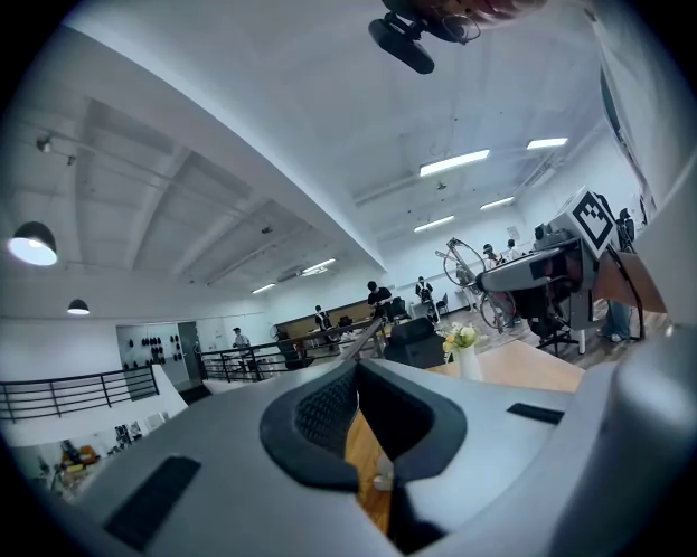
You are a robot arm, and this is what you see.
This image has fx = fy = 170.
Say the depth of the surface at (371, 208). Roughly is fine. 410 centimetres
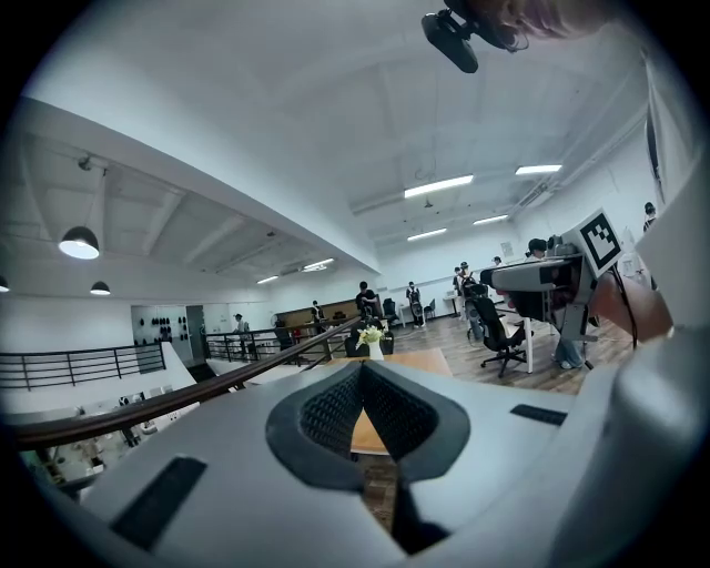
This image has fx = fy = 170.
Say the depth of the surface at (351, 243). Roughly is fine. 330 centimetres
